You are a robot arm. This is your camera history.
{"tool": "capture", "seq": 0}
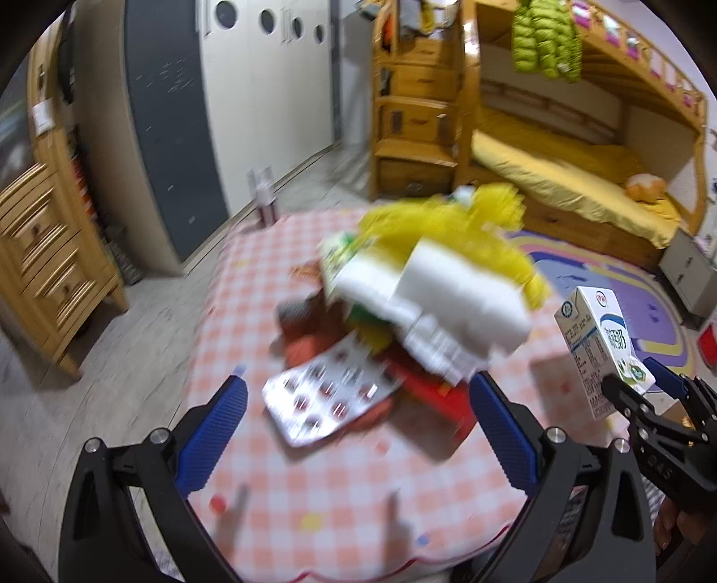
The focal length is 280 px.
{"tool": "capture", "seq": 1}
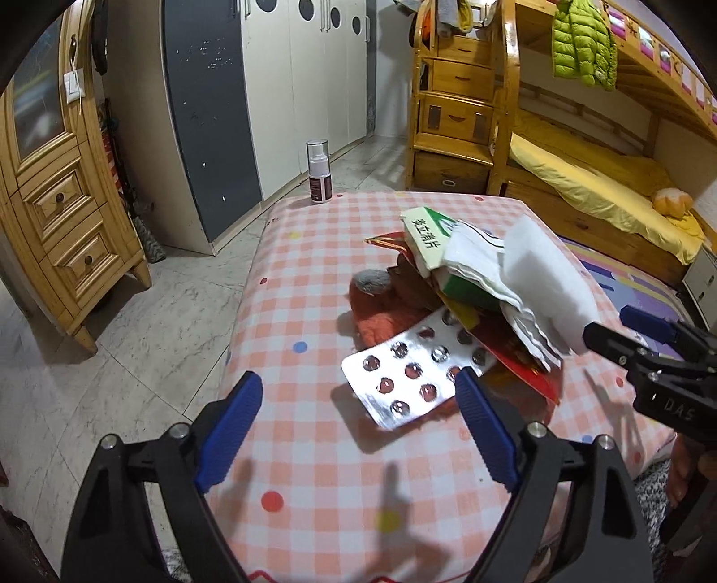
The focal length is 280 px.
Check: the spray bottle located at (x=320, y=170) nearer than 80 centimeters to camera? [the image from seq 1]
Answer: yes
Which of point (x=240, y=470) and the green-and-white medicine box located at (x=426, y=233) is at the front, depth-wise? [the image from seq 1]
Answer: point (x=240, y=470)
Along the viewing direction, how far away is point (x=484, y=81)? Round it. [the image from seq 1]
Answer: roughly 125 centimeters
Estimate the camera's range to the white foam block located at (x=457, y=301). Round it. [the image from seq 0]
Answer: roughly 17 centimeters
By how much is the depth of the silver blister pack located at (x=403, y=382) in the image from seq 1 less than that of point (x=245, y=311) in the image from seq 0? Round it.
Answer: 12 centimeters
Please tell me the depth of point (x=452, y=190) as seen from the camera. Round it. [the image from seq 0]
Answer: roughly 133 centimeters
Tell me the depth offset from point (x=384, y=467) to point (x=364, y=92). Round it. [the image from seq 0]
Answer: roughly 190 centimeters
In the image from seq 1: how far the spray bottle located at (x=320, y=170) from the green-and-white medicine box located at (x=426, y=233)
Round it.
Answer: roughly 25 centimeters
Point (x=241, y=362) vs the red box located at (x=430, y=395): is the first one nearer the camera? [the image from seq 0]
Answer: no
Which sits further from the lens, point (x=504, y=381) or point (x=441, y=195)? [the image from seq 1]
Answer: point (x=441, y=195)
